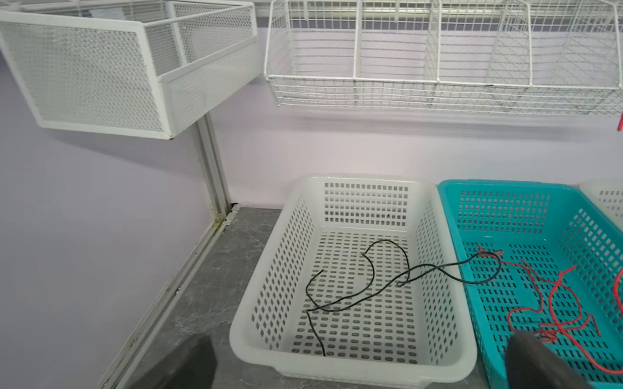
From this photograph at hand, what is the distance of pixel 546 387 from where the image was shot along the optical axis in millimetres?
70

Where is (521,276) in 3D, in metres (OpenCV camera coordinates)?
(0.361, 0.133, 0.471)

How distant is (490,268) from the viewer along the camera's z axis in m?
0.491

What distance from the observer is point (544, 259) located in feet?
1.619

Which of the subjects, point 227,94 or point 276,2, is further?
point 276,2

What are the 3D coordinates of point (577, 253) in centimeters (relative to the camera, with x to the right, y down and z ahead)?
(46.0, 9.7, 45.7)

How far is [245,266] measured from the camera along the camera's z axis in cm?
56.2

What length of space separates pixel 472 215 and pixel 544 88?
0.882 ft

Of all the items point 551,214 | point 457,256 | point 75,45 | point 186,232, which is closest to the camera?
point 75,45

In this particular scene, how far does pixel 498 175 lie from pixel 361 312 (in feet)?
1.302

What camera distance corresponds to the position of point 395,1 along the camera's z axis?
43.6cm

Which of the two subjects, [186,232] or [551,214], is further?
[186,232]

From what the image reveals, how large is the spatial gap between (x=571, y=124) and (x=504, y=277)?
1.005 ft

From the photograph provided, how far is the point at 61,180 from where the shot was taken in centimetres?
40.1

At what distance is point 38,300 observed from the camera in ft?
1.273

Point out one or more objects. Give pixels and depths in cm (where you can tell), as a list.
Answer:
- black cable [308, 311]
- white slotted basket [365, 183]: 57.0 cm

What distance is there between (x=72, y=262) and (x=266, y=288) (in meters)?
0.240

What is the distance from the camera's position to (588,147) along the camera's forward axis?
0.510 metres
